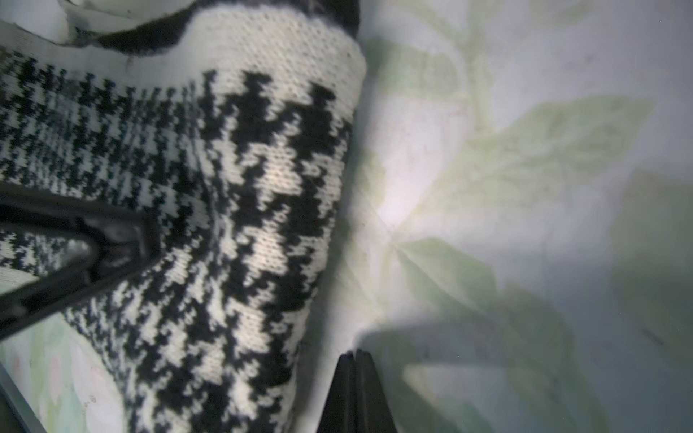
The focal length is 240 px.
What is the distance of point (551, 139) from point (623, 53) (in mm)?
26

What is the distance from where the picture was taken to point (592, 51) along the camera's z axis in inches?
2.74

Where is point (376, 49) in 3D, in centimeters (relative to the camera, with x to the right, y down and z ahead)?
(1.2, -6.5, 9.8)

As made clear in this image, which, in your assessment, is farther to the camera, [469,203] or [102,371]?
[102,371]

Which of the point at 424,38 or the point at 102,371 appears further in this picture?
the point at 102,371

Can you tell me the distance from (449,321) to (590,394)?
3.8 centimetres

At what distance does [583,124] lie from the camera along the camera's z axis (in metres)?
0.070

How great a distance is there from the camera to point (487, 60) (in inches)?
3.19

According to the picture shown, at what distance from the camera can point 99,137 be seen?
165 millimetres

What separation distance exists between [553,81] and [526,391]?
0.088 metres

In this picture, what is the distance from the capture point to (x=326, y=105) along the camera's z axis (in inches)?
2.95

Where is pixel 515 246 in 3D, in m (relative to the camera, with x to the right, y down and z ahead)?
(0.052, 0.007, 0.076)

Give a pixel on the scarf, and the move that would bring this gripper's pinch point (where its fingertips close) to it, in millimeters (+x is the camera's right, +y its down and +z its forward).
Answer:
(231,188), offset (-38, -61, -18)

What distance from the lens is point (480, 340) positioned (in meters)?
0.079

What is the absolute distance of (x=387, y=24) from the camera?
97 mm

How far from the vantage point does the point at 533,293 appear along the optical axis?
0.242ft

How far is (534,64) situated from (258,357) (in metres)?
0.123

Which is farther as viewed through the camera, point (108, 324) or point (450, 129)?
point (108, 324)
